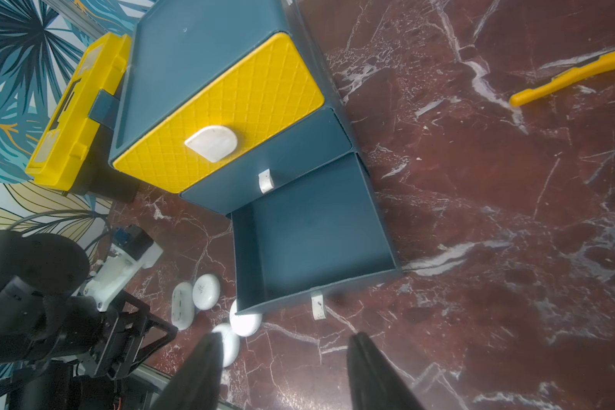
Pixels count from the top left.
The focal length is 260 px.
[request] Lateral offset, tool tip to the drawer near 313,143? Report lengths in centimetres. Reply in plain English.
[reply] About 3 centimetres to the right, I think.
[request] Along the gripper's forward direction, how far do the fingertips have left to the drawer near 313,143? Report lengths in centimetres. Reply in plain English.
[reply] It's 19 centimetres.
